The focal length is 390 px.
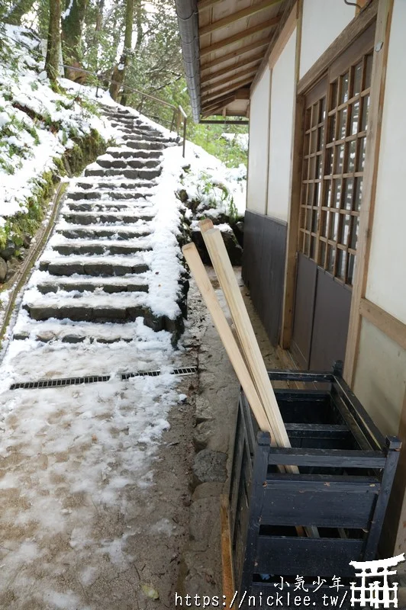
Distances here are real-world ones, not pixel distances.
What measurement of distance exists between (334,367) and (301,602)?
41.3 inches

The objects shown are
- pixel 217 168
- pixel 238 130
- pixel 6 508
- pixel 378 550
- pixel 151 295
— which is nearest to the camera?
pixel 378 550

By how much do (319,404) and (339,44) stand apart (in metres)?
2.54

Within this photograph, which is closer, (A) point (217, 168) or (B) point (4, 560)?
(B) point (4, 560)

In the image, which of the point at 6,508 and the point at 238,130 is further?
the point at 238,130

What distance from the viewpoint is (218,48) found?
5152mm

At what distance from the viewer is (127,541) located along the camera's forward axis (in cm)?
243

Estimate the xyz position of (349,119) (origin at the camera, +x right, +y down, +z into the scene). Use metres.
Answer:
(1.07, -1.35, 2.85)

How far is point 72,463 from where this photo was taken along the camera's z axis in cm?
310

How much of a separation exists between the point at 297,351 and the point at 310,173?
1898 millimetres

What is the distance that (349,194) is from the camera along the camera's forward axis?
2.90 meters

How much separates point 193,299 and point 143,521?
5166mm

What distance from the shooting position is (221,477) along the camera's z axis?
2.84m

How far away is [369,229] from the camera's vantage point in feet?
7.32

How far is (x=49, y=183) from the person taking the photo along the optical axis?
789cm

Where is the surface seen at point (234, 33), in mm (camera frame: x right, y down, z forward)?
(406, -3480, 5012)

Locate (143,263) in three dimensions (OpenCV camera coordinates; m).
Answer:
(-0.99, -0.69, 6.48)

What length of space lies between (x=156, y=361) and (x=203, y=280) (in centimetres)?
366

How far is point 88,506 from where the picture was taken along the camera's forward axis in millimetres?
2688

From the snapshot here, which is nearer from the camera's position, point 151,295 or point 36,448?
point 36,448

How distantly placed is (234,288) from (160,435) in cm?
251

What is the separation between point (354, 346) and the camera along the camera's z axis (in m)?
2.38

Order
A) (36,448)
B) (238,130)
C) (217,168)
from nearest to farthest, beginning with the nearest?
(36,448), (217,168), (238,130)
